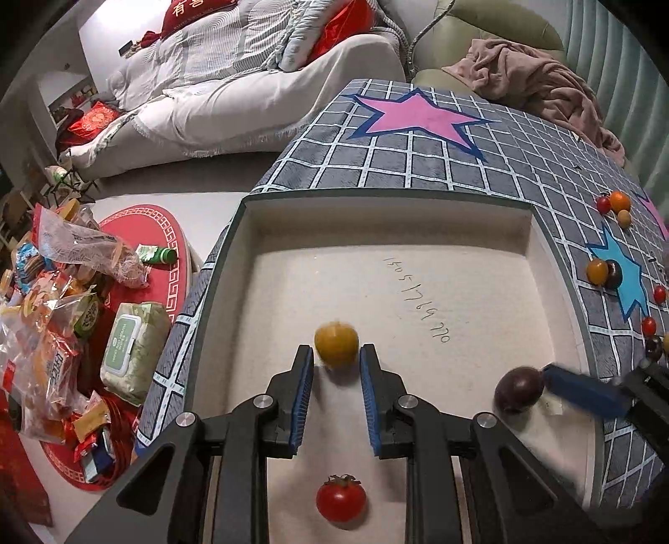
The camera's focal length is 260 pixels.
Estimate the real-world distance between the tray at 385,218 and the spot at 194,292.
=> approx. 13.6 cm
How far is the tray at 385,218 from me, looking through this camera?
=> approx. 16.1 cm
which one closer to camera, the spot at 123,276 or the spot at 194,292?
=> the spot at 194,292
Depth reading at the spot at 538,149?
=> approx. 25.3 cm
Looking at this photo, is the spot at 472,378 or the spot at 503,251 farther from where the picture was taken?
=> the spot at 503,251
